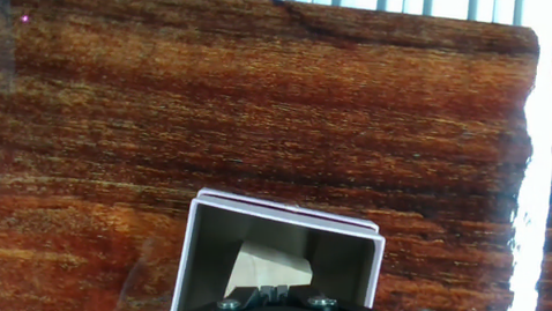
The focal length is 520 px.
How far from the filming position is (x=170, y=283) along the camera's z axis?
0.462 meters

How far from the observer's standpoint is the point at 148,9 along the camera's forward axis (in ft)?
1.497

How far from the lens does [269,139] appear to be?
0.461 meters

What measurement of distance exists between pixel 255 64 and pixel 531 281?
314 mm

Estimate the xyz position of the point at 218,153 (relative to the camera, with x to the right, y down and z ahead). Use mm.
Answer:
(-51, -2, 460)

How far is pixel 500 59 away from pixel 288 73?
18.8cm

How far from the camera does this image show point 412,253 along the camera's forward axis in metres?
0.465

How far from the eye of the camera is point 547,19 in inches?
18.21

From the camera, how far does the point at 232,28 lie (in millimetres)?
458

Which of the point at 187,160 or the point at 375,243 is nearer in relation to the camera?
the point at 375,243

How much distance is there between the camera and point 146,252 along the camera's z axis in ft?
1.512

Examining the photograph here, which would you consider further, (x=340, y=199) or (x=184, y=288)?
(x=340, y=199)

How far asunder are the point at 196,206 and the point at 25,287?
188mm

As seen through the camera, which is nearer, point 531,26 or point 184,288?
point 184,288

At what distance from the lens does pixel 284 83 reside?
1.509 ft

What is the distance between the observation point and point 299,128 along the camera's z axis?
1.512 feet

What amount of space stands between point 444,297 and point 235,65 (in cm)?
27.8

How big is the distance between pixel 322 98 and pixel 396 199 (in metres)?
0.111

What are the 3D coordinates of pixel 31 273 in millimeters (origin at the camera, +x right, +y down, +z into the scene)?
(-215, 103, 460)

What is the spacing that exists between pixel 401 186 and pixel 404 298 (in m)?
0.100

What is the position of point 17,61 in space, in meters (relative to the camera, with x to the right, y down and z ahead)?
(-0.223, -0.081, 0.455)
